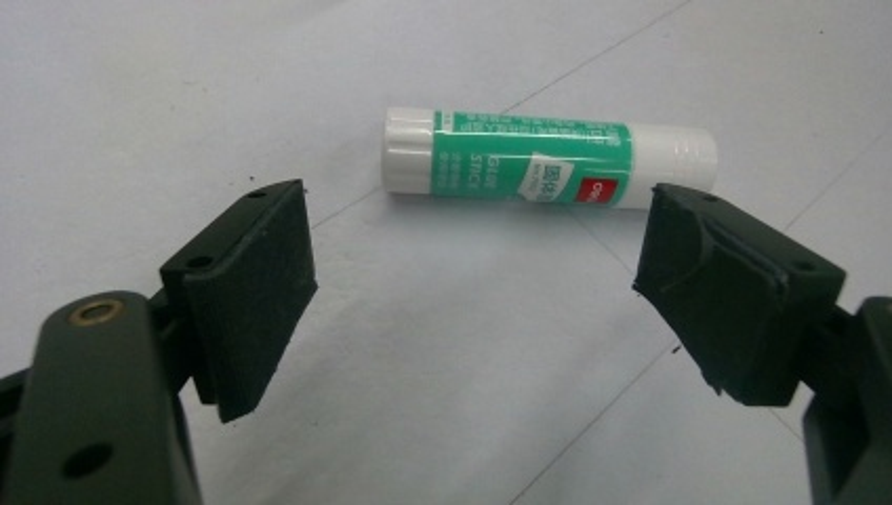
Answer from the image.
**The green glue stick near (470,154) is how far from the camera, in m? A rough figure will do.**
About 0.13 m.

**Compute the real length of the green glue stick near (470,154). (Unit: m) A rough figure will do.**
About 0.09 m.

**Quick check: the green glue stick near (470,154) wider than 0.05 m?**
No.

